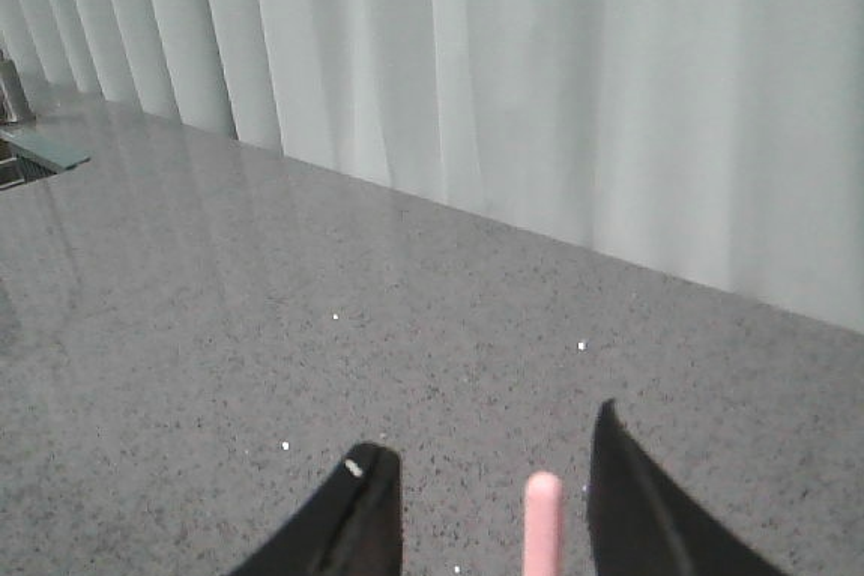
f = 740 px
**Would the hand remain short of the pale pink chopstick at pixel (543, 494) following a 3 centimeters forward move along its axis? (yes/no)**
yes

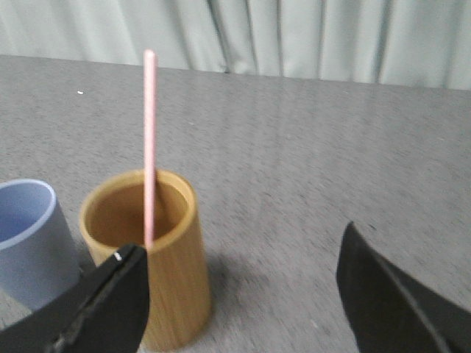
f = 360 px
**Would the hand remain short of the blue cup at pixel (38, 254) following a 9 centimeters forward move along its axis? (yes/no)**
yes

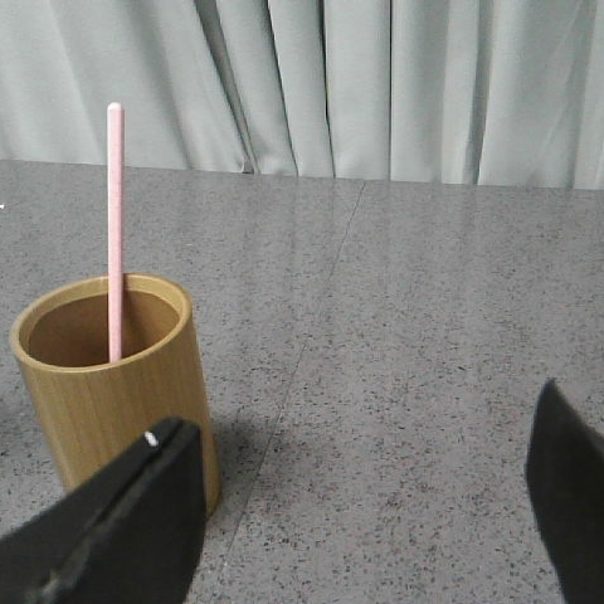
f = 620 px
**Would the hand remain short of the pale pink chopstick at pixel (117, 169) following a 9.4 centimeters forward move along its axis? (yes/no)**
yes

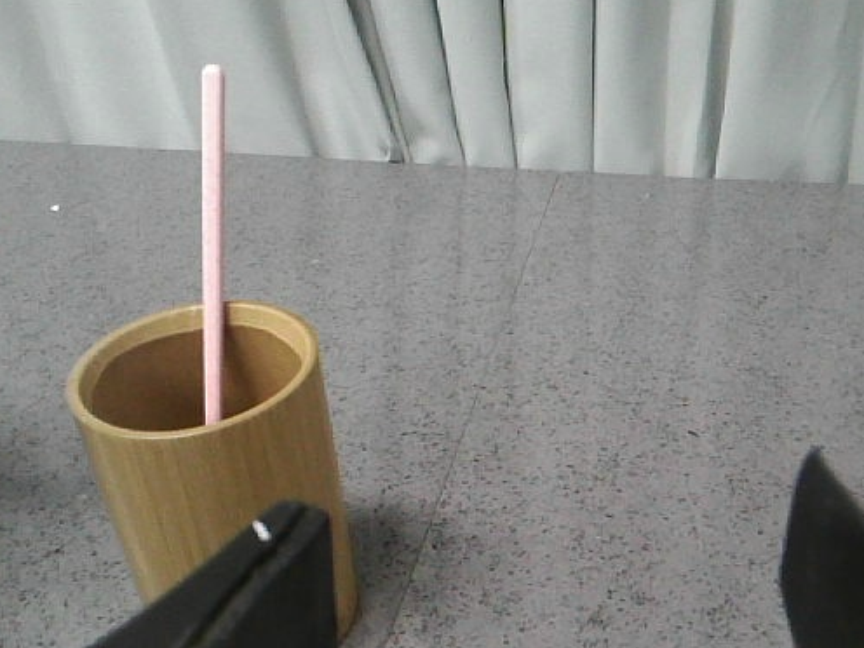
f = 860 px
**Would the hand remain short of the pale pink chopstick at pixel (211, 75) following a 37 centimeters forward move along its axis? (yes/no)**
no

